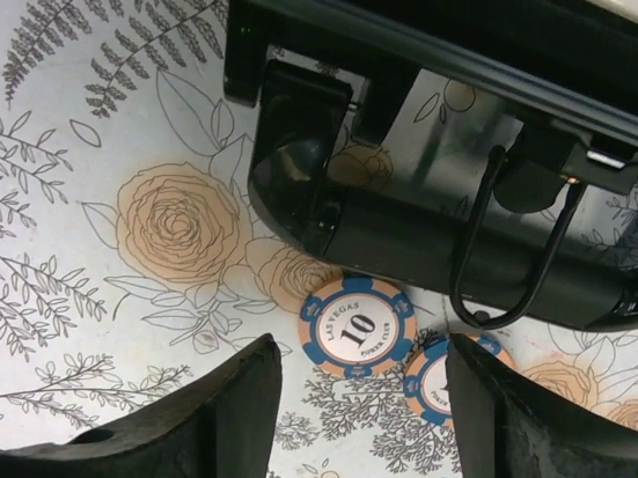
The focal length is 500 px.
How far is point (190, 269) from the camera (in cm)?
15.8
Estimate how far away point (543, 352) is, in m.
0.183
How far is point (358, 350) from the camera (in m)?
0.172
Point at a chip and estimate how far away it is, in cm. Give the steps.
Position in the image: (356, 313)
Endpoints: (299, 326), (416, 326)
Span in pixels = 416 - 299 = 117 px
Physical span ≈ 3.9 cm
Distance from the camera = focal length * physical span / span in pixels = 500 * 3.9 / 117 = 16.7 cm
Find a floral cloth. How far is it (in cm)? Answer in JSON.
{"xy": [83, 269], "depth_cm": 15.5}
